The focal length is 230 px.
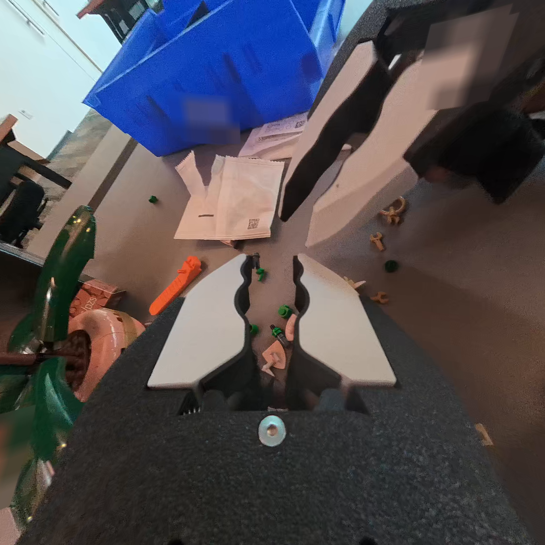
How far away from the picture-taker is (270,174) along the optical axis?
22.5 centimetres

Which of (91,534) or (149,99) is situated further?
(149,99)

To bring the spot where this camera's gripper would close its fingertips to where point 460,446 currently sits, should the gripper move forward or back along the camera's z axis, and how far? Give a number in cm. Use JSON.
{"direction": "back", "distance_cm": 9.4}

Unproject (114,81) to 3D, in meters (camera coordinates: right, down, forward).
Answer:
(-0.173, -0.210, 0.251)

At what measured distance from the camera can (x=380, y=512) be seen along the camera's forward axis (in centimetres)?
3.9

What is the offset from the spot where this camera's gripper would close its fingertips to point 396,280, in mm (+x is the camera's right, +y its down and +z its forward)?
(82, 14, 7)

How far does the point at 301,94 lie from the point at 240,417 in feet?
0.919

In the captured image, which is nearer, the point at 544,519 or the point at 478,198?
the point at 544,519

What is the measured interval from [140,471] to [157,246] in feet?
0.891

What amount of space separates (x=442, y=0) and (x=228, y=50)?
190mm

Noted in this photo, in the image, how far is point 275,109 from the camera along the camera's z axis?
25.3 centimetres

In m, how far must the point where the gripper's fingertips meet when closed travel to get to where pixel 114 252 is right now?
0.281

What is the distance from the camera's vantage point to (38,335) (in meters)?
0.130

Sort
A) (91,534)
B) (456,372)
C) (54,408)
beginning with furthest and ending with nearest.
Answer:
(456,372), (54,408), (91,534)

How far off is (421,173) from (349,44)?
8.7 centimetres

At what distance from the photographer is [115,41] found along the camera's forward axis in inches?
141.56

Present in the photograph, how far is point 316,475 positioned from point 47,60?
5.274m

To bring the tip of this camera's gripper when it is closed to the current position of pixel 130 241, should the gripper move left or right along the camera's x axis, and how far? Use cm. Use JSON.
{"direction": "left", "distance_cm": 19.4}

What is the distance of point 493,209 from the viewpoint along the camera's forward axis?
14.2 centimetres

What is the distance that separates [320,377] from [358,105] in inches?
4.89

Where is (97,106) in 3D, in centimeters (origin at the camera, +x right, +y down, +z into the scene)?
(-22.2, -20.9, 28.9)

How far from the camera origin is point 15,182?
1.656 m

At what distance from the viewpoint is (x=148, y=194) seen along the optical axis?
34.2cm

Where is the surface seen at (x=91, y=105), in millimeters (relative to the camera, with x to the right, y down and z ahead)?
(-230, -213, 291)

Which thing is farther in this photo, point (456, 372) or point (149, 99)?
point (149, 99)

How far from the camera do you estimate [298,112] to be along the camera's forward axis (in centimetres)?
25.2

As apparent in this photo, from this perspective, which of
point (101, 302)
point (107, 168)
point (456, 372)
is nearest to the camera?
point (456, 372)
